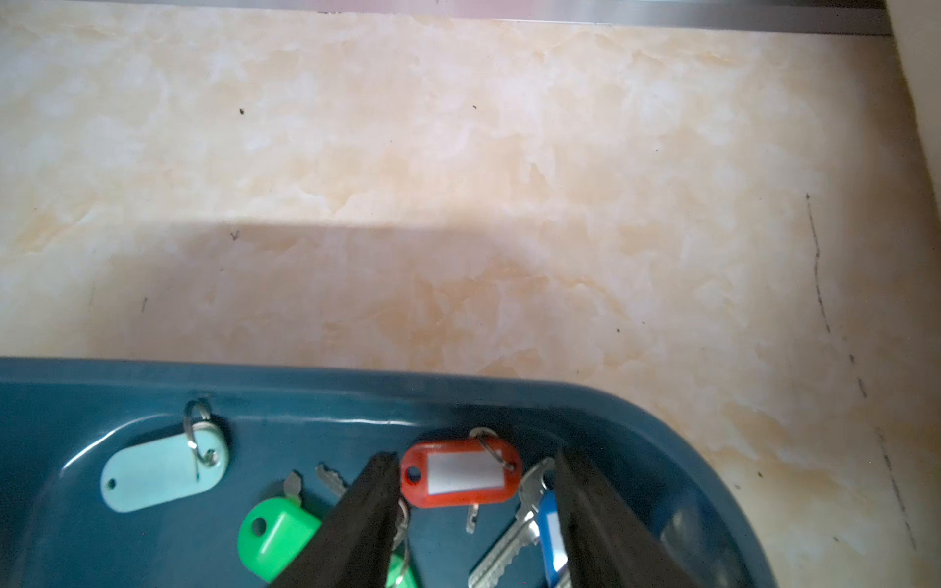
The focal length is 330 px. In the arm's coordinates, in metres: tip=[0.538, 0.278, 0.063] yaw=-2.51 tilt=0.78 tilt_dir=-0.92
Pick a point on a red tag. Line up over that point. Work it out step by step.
Red tag: pixel (460, 474)
Spot straight below the gripper: (476, 458)
Offset right in the image ≈ -0.006 m
Offset up in the image ≈ -0.005 m
Image right, in the arm's axes = (cos(yaw), sin(yaw)) = (cos(-2.51), sin(-2.51)) = (-0.807, -0.590)
Image up, in the arm's axes = (-sin(yaw), cos(yaw)) = (0.590, -0.807)
Move = offset right × image right + offset up × image up = -0.006 × (-0.807, -0.590) + (-0.005) × (0.590, -0.807) = (0.002, 0.008) m
Target = tip + move = (0.538, 0.278) + (0.002, 0.008) = (0.540, 0.286) m
Distance to move = √(0.002² + 0.008²) = 0.008 m
Lined up already (within 0.02 m)? 0.008 < 0.02, so yes
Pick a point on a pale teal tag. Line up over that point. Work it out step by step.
Pale teal tag: pixel (163, 472)
Spot straight below the gripper: (476, 458)
Offset right in the image ≈ -0.124 m
Offset up in the image ≈ -0.007 m
Image right, in the arm's axes = (cos(yaw), sin(yaw)) = (cos(-2.51), sin(-2.51)) = (-0.807, -0.590)
Image up, in the arm's axes = (-sin(yaw), cos(yaw)) = (0.590, -0.807)
Move = offset right × image right + offset up × image up = -0.124 × (-0.807, -0.590) + (-0.007) × (0.590, -0.807) = (0.096, 0.079) m
Target = tip + move = (0.538, 0.278) + (0.096, 0.079) = (0.634, 0.357) m
Distance to move = √(0.096² + 0.079²) = 0.124 m
Lined up already (within 0.02 m)? 0.124 ≥ 0.02, so no
